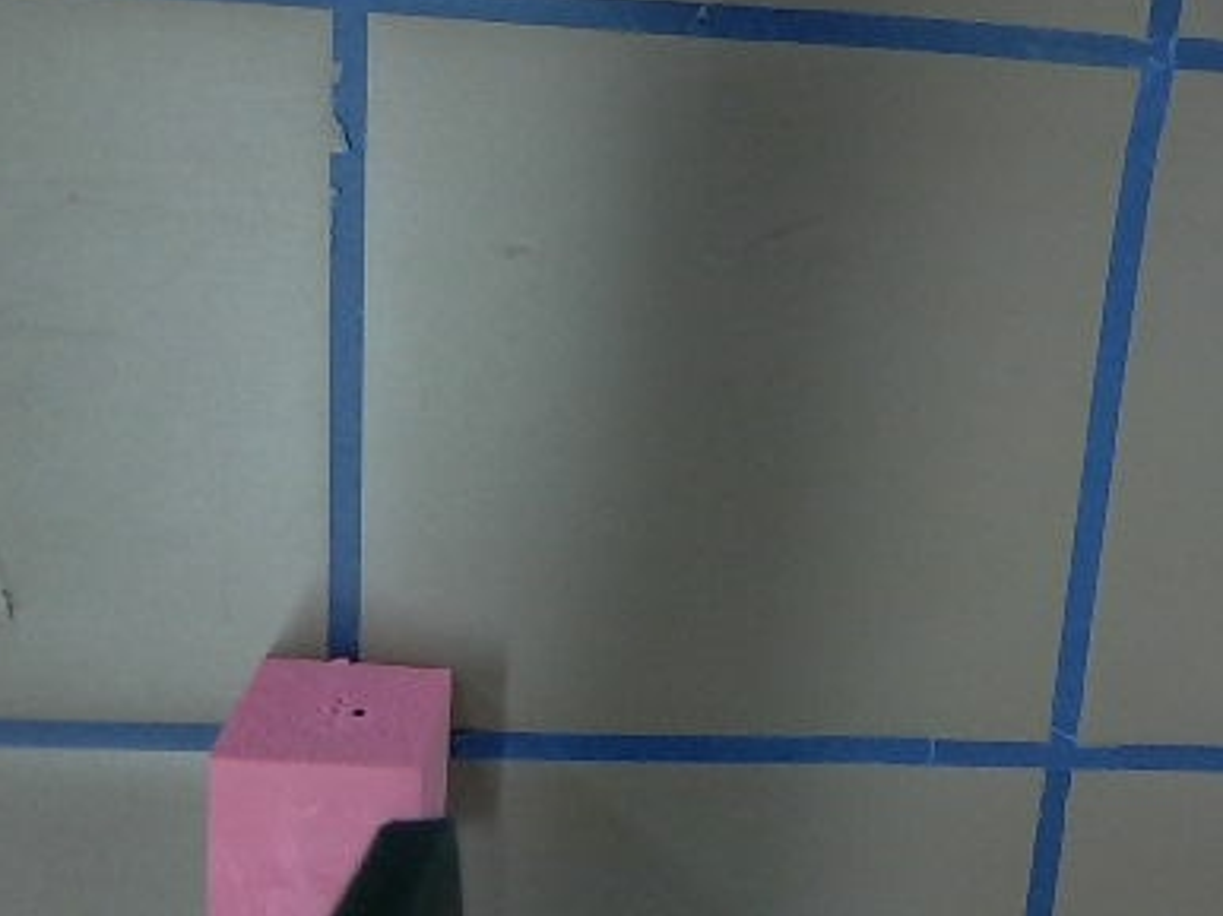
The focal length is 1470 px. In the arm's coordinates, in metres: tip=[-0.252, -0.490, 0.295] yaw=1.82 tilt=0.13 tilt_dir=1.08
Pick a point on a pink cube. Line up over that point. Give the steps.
Pink cube: at (334, 752)
Going straight down, the gripper lands at: (734, 312)
Offset right in the image ≈ -0.122 m
Offset up in the image ≈ -0.113 m
Image right, in the arm's axes = (cos(yaw), sin(yaw)) = (cos(1.82), sin(1.82)) = (-0.247, 0.969)
Image up, in the arm's axes = (-sin(yaw), cos(yaw)) = (-0.969, -0.247)
Move = offset right × image right + offset up × image up = -0.122 × (-0.247, 0.969) + (-0.113) × (-0.969, -0.247) = (0.140, -0.090) m
Target = tip + move = (-0.252, -0.490) + (0.140, -0.090) = (-0.112, -0.580) m
Length of the move = √(0.140² + (-0.090)²) = 0.166 m
Lined up already (within 0.02 m)? 0.166 ≥ 0.02, so no
